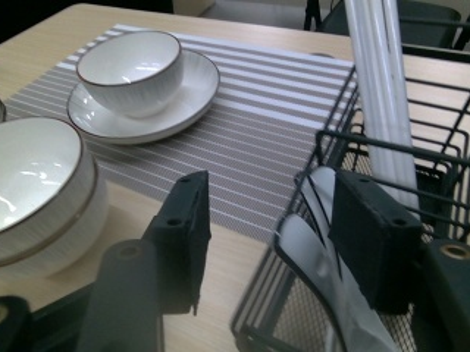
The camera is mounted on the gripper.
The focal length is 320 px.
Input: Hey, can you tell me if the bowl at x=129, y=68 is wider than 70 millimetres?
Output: yes
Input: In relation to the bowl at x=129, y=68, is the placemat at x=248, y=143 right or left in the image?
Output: right
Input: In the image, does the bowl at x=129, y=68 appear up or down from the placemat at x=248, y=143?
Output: up
